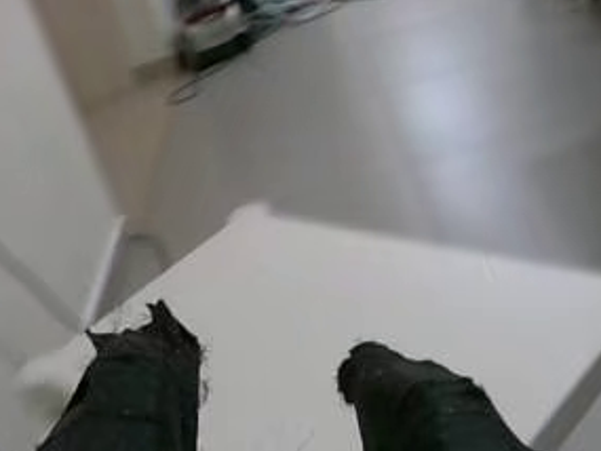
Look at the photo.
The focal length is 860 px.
Question: camera to the spot at (372, 312) longer than camera to the spot at (574, 390)? Answer yes or no.
Answer: yes

Question: camera to the spot at (564, 325) longer than camera to the spot at (239, 253)? Answer yes or no.
Answer: no

Question: camera to the spot at (574, 315) longer than camera to the spot at (224, 243)? Answer yes or no.
Answer: no

